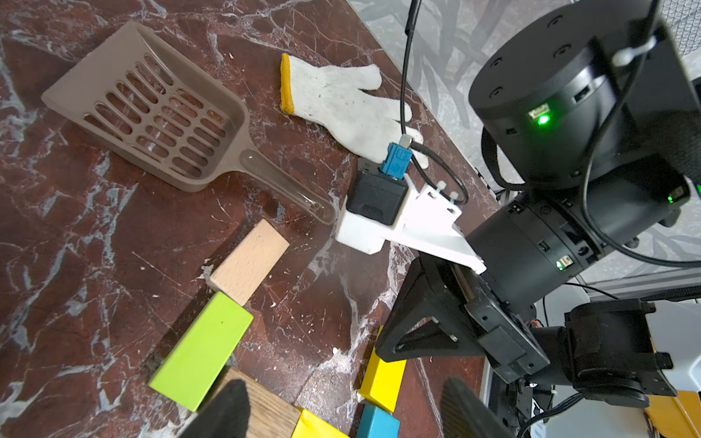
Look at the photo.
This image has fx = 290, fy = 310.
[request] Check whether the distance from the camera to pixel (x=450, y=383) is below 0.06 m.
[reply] no
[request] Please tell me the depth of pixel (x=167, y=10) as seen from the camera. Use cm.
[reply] 25.6 cm
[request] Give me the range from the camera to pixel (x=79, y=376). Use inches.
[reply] 5.9 in
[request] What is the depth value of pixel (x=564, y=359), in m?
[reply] 0.328 m
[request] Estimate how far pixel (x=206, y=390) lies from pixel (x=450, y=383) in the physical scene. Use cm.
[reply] 15.1 cm
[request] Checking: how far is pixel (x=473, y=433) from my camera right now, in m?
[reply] 0.070 m
